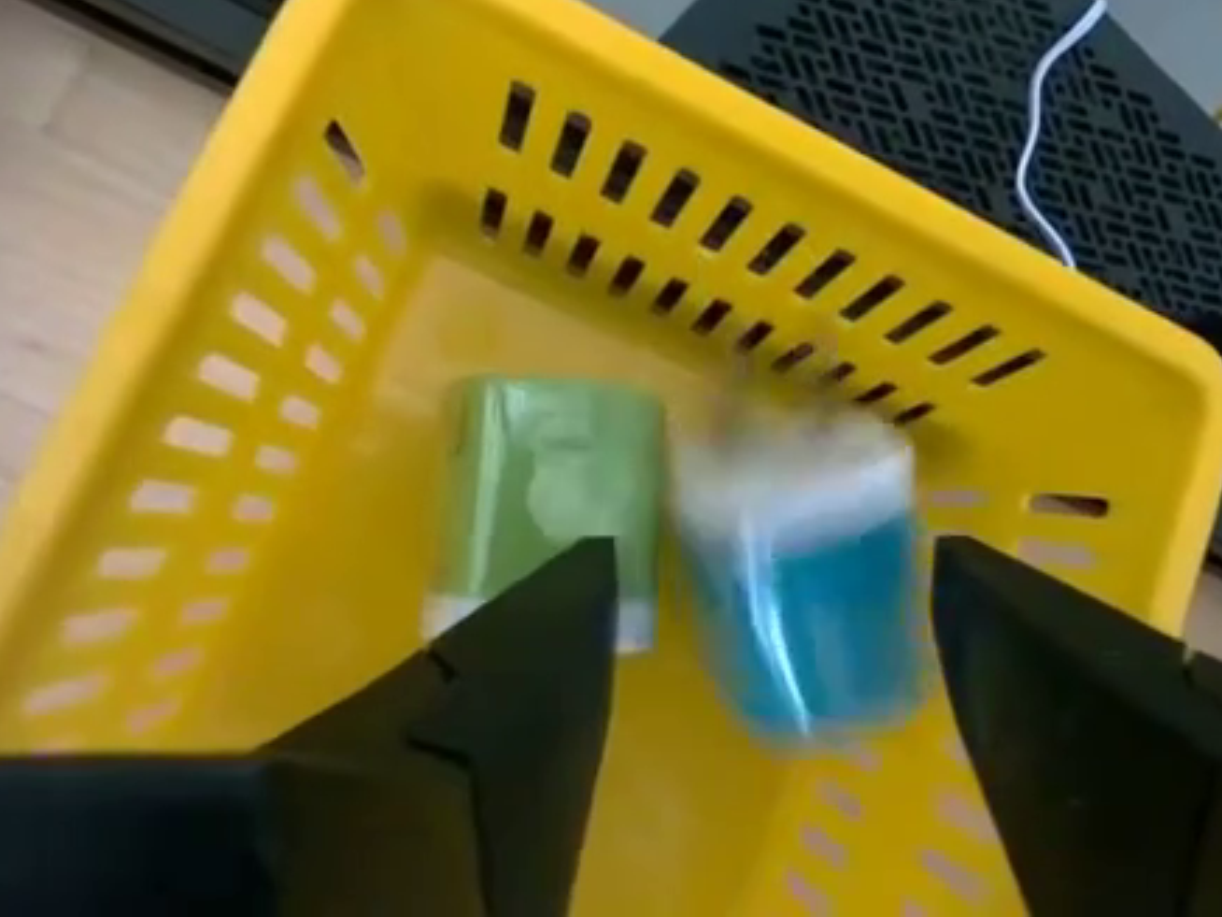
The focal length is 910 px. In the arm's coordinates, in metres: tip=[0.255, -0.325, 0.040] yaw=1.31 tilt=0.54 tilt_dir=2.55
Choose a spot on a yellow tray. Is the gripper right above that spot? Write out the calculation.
Yellow tray: pixel (206, 441)
Where the gripper would land: (750, 568)
Error right in the image: about -0.065 m
Error up in the image: about 0.014 m
Image right, in the arm's axes = (cos(yaw), sin(yaw)) = (cos(1.31), sin(1.31)) = (0.258, 0.966)
Image up, in the arm's axes = (-sin(yaw), cos(yaw)) = (-0.966, 0.258)
Move = error right * image right + error up * image up = -0.065 * (0.258, 0.966) + 0.014 * (-0.966, 0.258) = (-0.030, -0.059) m
Goal = tip + move = (0.255, -0.325) + (-0.030, -0.059) = (0.225, -0.384) m
Distance to move = sqrt((-0.030)^2 + (-0.059)^2) = 0.066 m
Lined up (within 0.02 m)? 0.066 >= 0.02, so no
